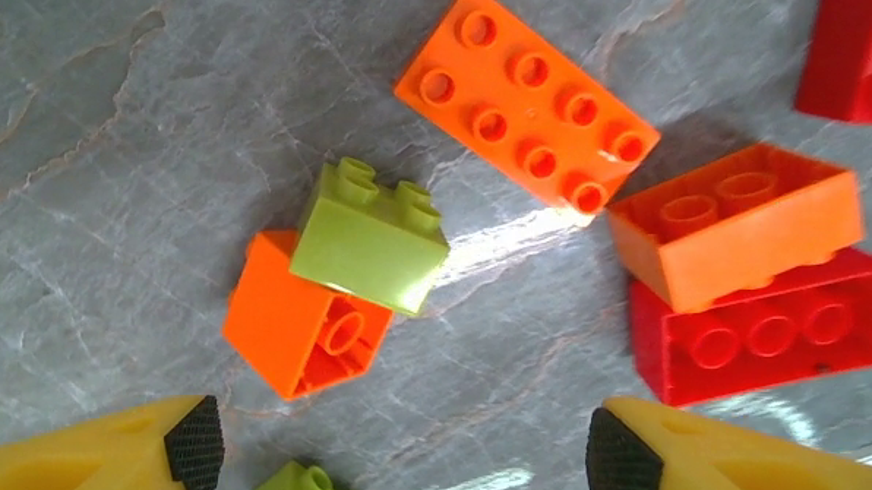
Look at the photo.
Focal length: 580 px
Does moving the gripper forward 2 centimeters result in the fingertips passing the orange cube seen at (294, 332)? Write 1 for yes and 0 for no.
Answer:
0
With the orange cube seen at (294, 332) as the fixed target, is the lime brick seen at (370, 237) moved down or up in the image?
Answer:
down
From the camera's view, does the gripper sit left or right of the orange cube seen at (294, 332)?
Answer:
right
